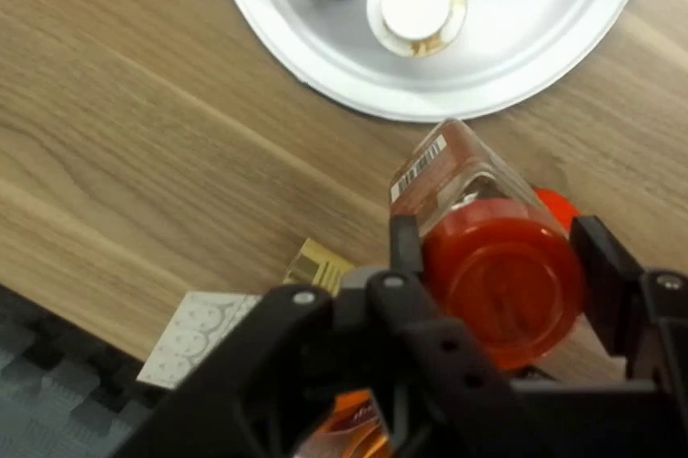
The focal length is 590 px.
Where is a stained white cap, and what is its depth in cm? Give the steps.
Location: (416, 7)
Edge pixels: (367, 5), (466, 5)
Size in the image = 466 − 367 = 99 px
Physical size ≈ 4.1 cm
Depth = focal length × physical size / size in the image = 590 × 4.1 / 99 = 24.4 cm
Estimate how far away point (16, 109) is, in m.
0.343
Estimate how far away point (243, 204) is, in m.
0.350
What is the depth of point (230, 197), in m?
0.350
